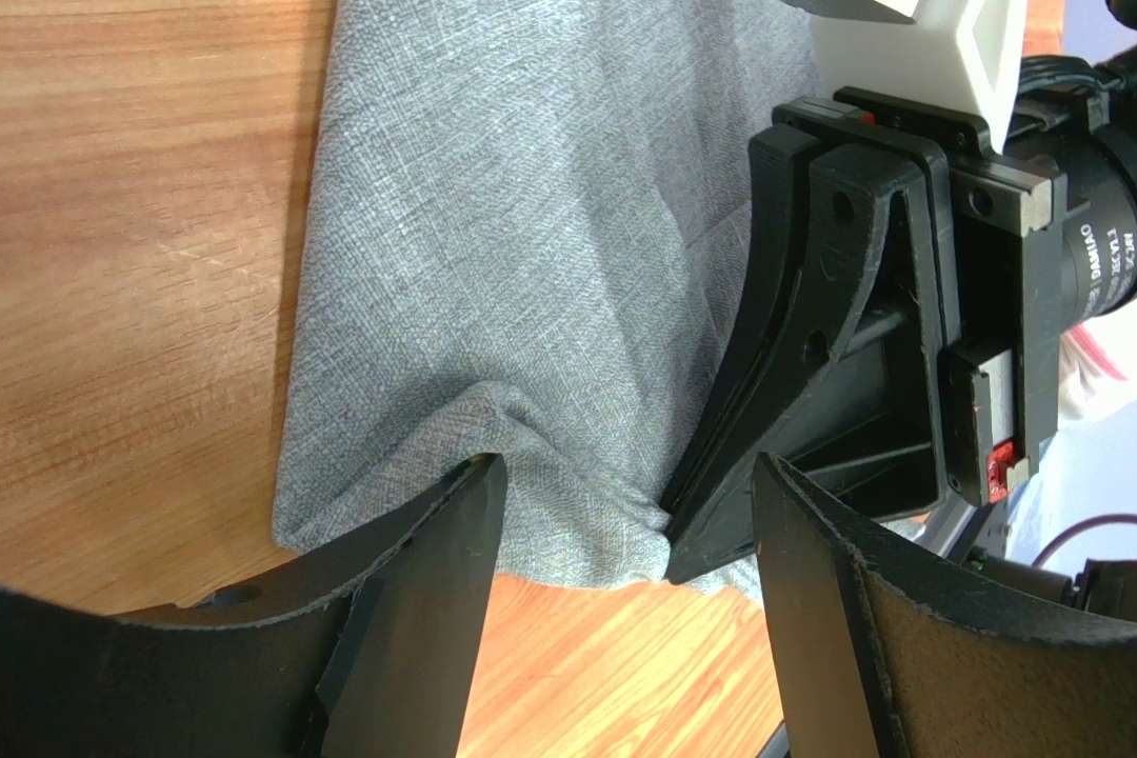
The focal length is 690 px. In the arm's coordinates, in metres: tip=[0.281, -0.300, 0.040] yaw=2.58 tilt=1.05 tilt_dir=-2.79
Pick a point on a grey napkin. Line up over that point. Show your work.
Grey napkin: pixel (526, 245)
Going straight down, the gripper lands at: (558, 456)
Error right in the image ~ -0.006 m
Error up in the image ~ 0.049 m
Image right, in the arm's axes = (cos(yaw), sin(yaw)) = (cos(2.58), sin(2.58)) = (-0.846, 0.533)
Image up, in the arm's axes = (-sin(yaw), cos(yaw)) = (-0.533, -0.846)
Move = error right * image right + error up * image up = -0.006 * (-0.846, 0.533) + 0.049 * (-0.533, -0.846) = (-0.021, -0.045) m
Target = tip + move = (0.281, -0.300) + (-0.021, -0.045) = (0.260, -0.345) m
Distance to move = sqrt((-0.021)**2 + (-0.045)**2) = 0.050 m
Already lined up (within 0.02 m)? 0.050 >= 0.02, so no
